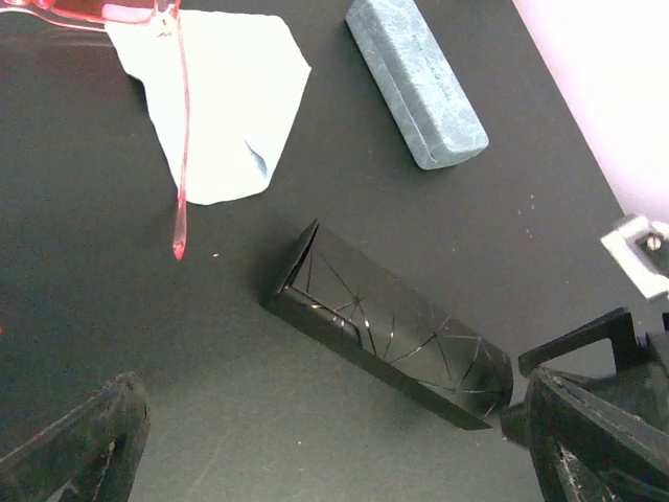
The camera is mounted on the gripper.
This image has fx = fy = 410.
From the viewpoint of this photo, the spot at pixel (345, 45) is 35.0 cm away.
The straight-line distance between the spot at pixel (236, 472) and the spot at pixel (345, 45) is 32.7 cm.
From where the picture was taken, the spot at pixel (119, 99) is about 22.2 cm away.
